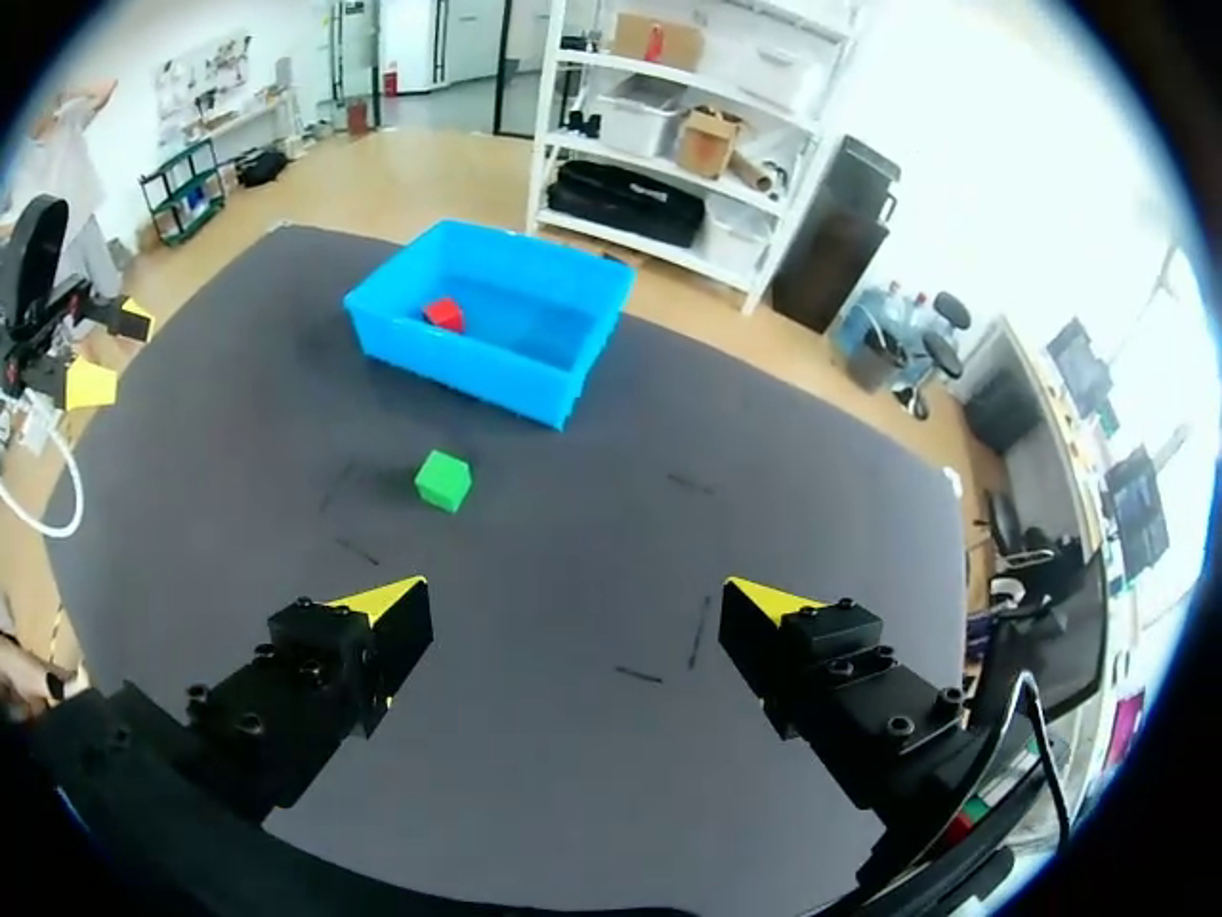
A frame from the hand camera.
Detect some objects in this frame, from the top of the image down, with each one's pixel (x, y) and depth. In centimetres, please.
cardboard box: [709, 134], 109.8 cm
white metal shelf: [728, 186], 125.9 cm
black bag: [611, 195], 156.5 cm
white metal shelf: [690, 258], 162.0 cm
blue plastic bin: [539, 314], 41.5 cm
red cube: [445, 314], 35.5 cm
black trash can: [875, 363], 149.3 cm
green cube: [443, 482], 27.2 cm

